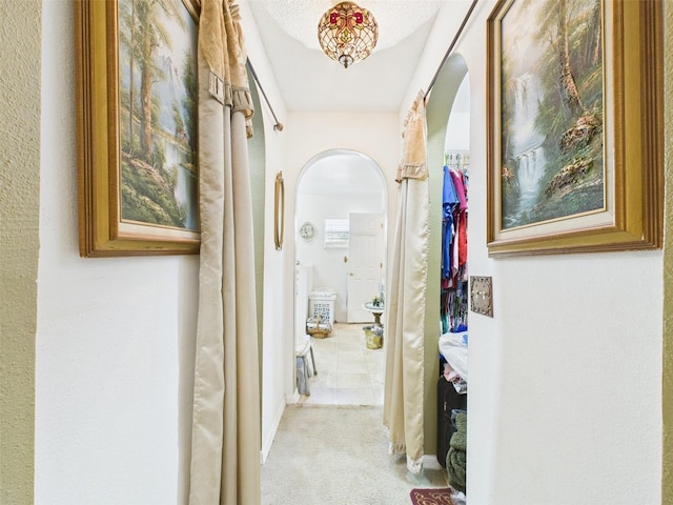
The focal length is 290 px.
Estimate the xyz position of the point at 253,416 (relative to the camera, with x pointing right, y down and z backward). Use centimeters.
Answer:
(-29, 57, -101)

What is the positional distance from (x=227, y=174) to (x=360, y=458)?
1871mm

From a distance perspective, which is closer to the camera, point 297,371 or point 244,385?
point 244,385

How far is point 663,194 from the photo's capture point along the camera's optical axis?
1.38ft

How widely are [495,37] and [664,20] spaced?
61 cm

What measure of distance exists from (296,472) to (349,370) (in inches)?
63.4

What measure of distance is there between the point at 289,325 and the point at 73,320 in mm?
2022

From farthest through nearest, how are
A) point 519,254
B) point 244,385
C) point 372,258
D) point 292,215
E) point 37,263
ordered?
point 372,258 → point 292,215 → point 244,385 → point 519,254 → point 37,263

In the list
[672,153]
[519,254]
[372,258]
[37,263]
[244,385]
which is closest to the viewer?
[672,153]

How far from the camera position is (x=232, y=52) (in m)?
1.02

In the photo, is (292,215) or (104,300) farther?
(292,215)

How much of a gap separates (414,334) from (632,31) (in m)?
1.50

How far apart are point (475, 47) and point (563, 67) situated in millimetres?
578

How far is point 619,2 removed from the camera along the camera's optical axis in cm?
47

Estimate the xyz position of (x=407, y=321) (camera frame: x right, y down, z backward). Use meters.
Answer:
(0.42, 0.41, -1.71)

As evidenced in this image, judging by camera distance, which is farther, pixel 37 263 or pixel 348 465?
pixel 348 465

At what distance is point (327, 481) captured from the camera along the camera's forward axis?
5.44ft

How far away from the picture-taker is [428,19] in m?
1.52

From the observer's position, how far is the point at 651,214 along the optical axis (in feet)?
1.41

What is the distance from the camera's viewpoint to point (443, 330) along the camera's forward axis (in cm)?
186

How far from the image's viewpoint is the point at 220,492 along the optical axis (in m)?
0.94

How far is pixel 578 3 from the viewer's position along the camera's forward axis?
0.57 meters

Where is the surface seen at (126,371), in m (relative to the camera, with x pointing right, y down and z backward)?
(-0.46, 0.26, -0.64)
